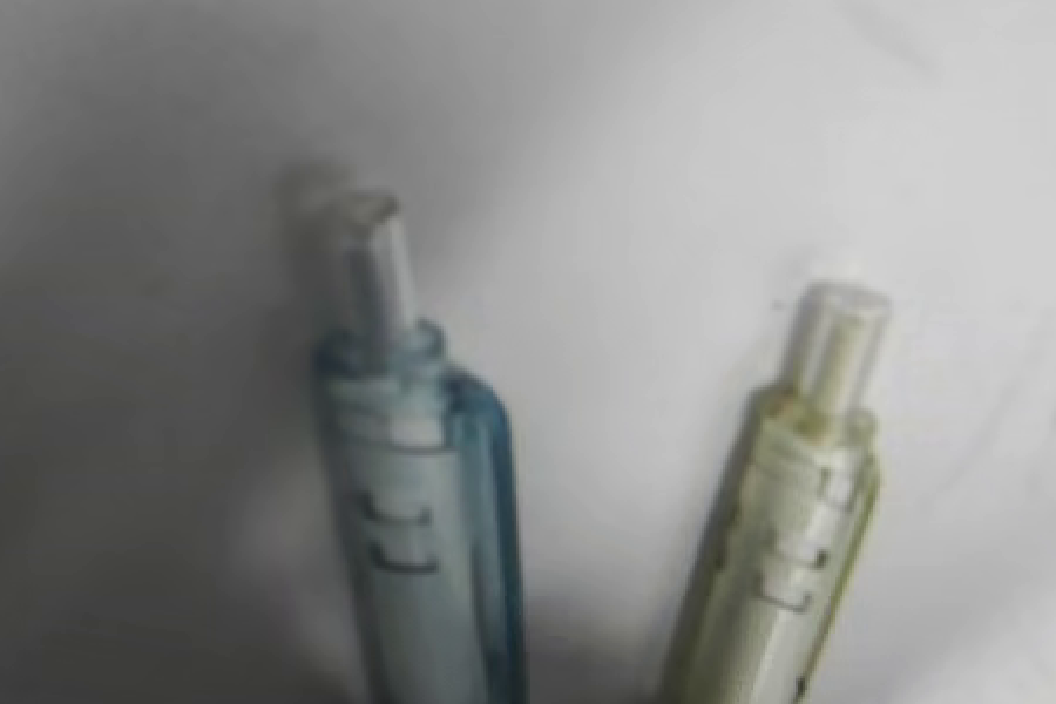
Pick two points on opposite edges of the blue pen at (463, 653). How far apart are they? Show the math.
Real span ≈ 1.5 cm
Endpoints: (364, 672), (521, 643)
Span in pixels = sqrt((521 - 364)^2 + (672 - 643)^2) = 160 px
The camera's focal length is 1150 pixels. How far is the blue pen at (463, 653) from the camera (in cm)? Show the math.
Distance from the camera = focal length * real span / span in pixels = 1150 * 1.5 / 160 = 10.8 cm
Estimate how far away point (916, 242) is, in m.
0.102
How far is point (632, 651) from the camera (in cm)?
11.7
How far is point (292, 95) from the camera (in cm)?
8.1
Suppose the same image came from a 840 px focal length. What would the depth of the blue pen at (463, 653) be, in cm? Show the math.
Distance from the camera = focal length * real span / span in pixels = 840 * 1.5 / 160 = 7.9 cm
